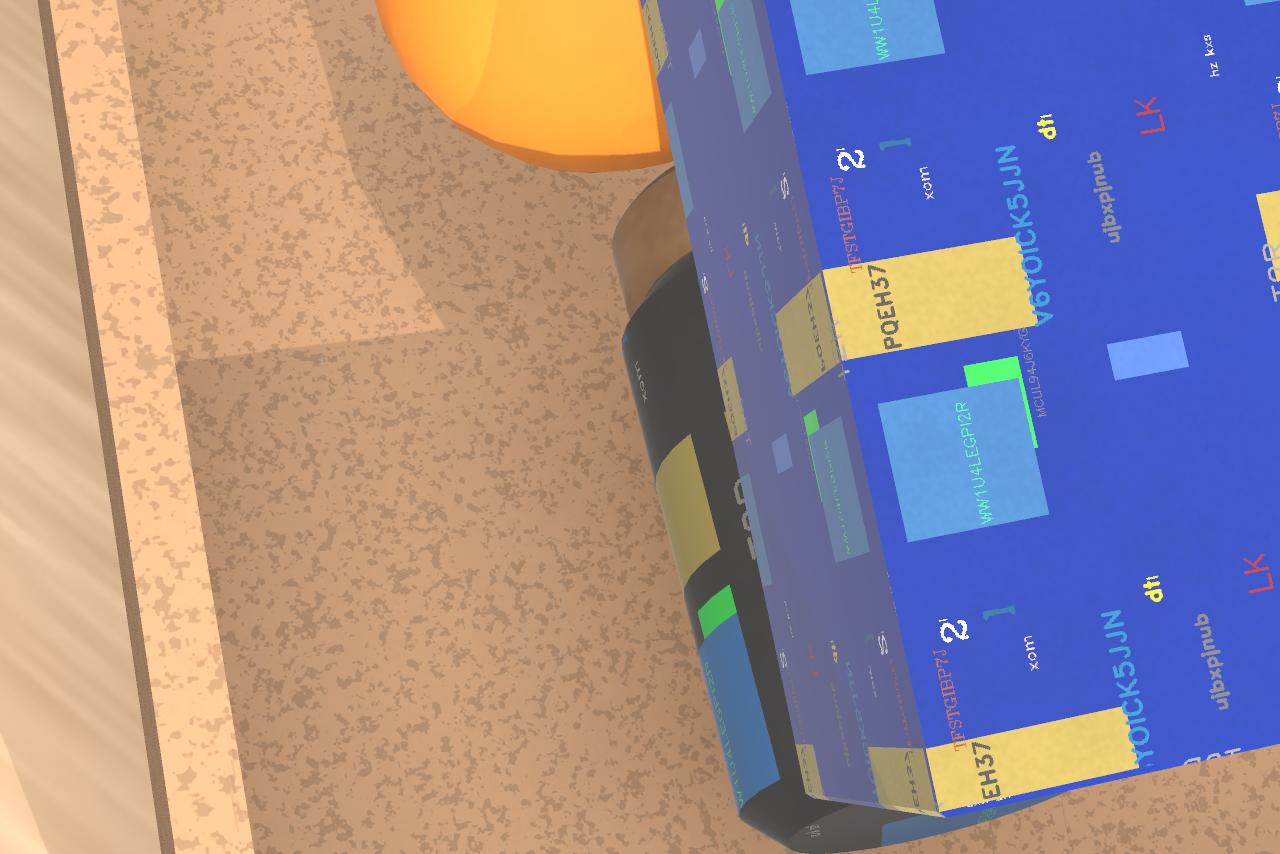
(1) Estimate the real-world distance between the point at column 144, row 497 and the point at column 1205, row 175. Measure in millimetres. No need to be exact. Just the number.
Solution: 119
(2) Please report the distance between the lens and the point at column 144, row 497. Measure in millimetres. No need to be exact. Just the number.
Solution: 218
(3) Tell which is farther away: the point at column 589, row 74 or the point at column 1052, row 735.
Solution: point at column 589, row 74
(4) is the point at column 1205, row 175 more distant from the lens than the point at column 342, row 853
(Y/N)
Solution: N
